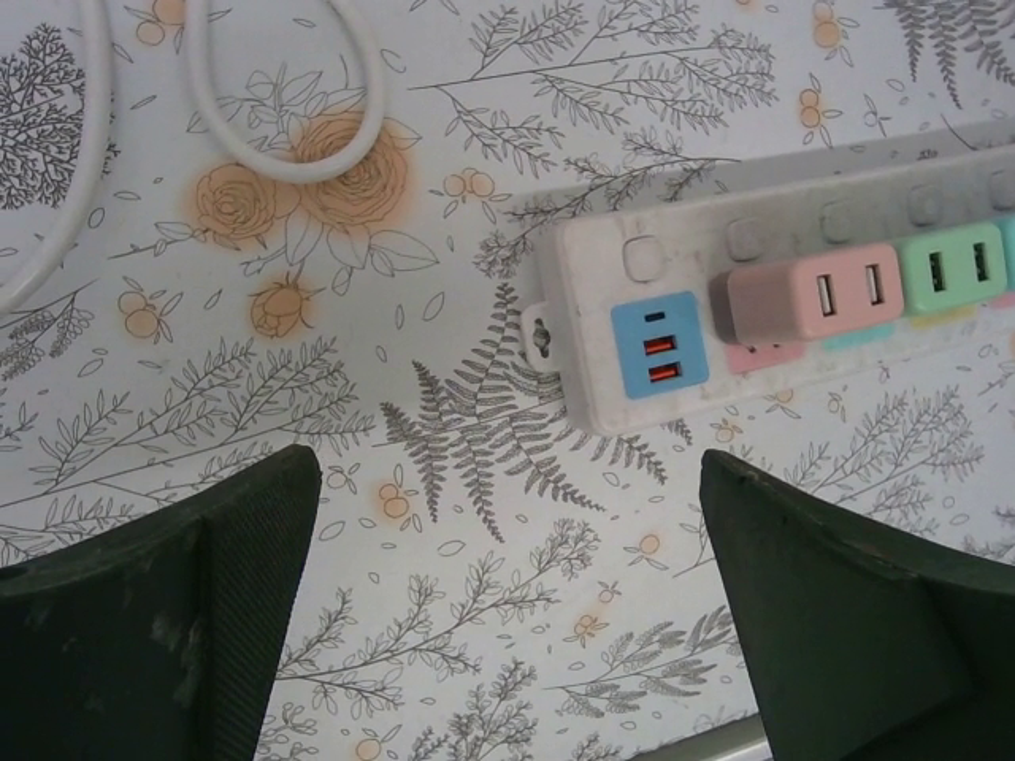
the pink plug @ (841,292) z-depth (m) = 0.187
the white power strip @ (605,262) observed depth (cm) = 21.7
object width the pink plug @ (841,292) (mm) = 25
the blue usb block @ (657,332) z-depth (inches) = 8.8
